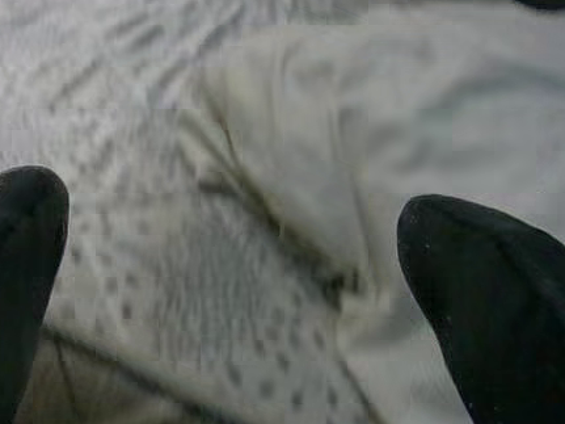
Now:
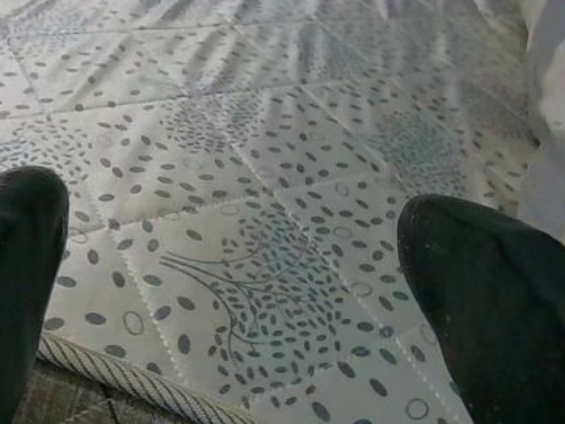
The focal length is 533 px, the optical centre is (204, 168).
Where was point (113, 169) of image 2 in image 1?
[78, 165]
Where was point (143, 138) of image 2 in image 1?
[107, 142]
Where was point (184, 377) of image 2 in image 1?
[124, 337]
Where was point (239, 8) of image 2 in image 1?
[201, 45]
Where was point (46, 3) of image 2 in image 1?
[29, 15]
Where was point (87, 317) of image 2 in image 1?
hidden
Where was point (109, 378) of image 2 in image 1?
[61, 330]
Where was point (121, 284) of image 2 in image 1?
[77, 258]
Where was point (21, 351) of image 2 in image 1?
on the gripper
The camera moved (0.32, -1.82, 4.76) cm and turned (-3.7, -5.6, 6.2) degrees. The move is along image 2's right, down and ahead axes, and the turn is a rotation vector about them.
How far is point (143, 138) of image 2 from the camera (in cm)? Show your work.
In image 1: (107, 142)
Lens distortion: small
With the camera's turn undone = (107, 142) rotated by (3.7, 5.6, -6.2) degrees = (156, 116)
Disparity in y = 116 - 138 = -22 px
Pixels from centre = 116 - 168 = -52 px
Depth = (focal length × move down - pixels from centre × move ahead) / disparity = (533 × (-1.82) - (-52) × 4.76) / (-22) = (-970.06 - (-247.52)) / (-22) = -722.54 / (-22) = 32.8 cm
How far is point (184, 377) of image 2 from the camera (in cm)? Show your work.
In image 1: (124, 337)
Lens distortion: small
With the camera's turn undone = (124, 337) rotated by (3.7, 5.6, -6.2) degrees = (194, 303)
Disparity in y = 303 - 377 = -74 px
Pixels from centre = 303 - 168 = 135 px
Depth = (focal length × move down - pixels from centre × move ahead) / disparity = (533 × (-1.82) - 135 × 4.76) / (-74) = (-970.06 - 642.6) / (-74) = -1612.66 / (-74) = 21.8 cm
